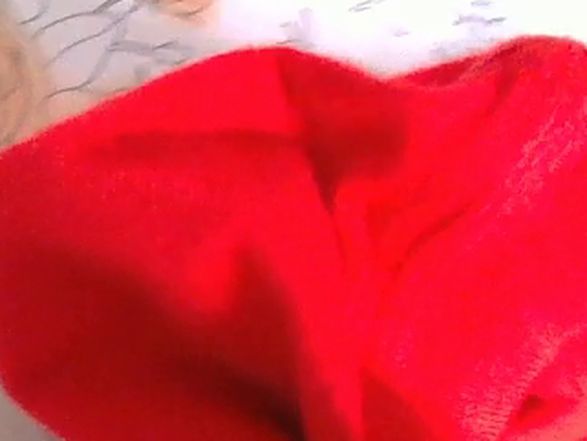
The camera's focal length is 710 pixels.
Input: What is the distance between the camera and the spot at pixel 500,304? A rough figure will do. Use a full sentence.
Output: The range from the camera to the spot at pixel 500,304 is 3 in.
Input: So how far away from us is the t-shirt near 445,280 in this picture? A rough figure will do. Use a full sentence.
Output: The z-distance from the camera to the t-shirt near 445,280 is 3 in.
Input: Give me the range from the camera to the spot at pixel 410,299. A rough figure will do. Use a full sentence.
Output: From the lens, the spot at pixel 410,299 is about 3 in away.
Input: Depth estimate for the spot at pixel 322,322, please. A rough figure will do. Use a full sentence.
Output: The scene depth at the spot at pixel 322,322 is 3 in.
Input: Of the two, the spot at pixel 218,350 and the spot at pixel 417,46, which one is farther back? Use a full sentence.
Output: Between the spot at pixel 417,46 and the spot at pixel 218,350, the one that lies farther from the camera is the spot at pixel 417,46.
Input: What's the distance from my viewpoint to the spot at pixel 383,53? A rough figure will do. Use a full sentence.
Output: The depth of the spot at pixel 383,53 is 7 in.
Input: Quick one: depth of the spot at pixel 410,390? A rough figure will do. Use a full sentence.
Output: The spot at pixel 410,390 appears at a camera distance of 3 in.
